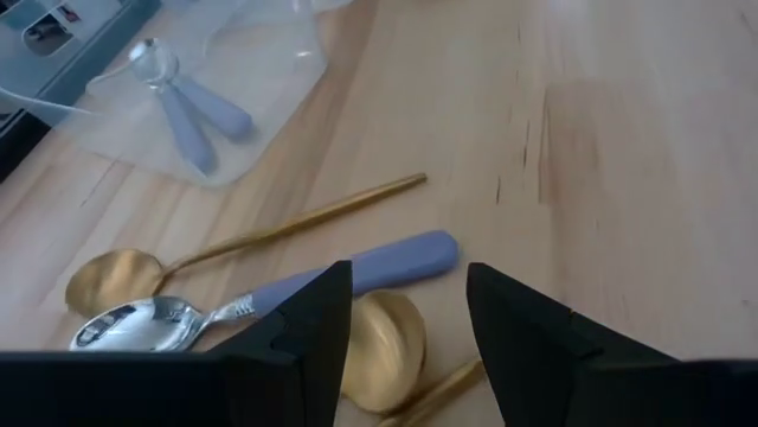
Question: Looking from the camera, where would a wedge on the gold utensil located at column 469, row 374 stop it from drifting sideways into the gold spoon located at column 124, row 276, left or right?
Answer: Left.

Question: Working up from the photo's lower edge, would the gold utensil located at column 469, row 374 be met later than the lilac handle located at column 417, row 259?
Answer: No.

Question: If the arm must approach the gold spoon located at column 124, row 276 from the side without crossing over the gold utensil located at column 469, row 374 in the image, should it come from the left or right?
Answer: Left.

